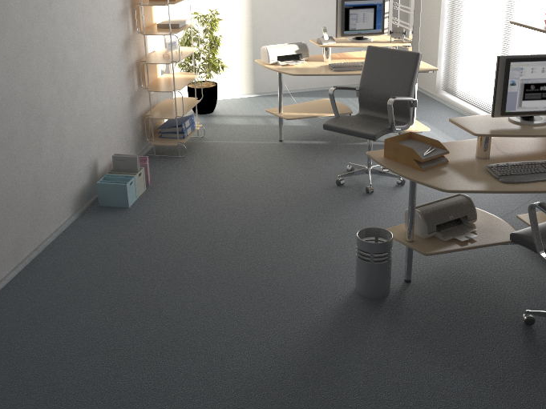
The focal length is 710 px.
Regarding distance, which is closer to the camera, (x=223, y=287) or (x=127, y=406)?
(x=127, y=406)

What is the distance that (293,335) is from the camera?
3.87 m

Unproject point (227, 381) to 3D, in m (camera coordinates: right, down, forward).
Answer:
(-0.22, 0.87, 3.53)

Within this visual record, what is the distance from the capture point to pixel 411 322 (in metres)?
3.97

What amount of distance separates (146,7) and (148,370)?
372cm

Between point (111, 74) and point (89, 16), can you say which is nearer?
point (89, 16)

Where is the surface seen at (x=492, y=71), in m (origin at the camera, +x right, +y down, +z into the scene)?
(2.19, -1.33, 7.05)

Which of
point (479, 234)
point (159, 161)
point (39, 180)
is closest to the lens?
point (479, 234)

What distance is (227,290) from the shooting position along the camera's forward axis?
4.32 metres

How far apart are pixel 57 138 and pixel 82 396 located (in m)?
2.16

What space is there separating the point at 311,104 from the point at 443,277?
9.93 feet

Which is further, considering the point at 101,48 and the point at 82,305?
the point at 101,48

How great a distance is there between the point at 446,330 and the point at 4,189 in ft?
9.06

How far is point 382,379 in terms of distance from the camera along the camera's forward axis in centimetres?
352

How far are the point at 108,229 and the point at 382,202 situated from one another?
2066 millimetres

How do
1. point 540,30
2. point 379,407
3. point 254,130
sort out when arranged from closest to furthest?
point 379,407
point 540,30
point 254,130

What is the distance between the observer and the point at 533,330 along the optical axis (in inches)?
153

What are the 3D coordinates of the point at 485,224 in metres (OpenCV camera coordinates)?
(1.32, 0.12, 4.43)

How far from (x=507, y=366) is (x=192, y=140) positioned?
13.5 feet

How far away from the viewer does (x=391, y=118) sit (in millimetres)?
5360

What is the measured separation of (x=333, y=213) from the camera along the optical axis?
209 inches

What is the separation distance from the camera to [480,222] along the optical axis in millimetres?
4458

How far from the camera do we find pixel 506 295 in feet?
13.8
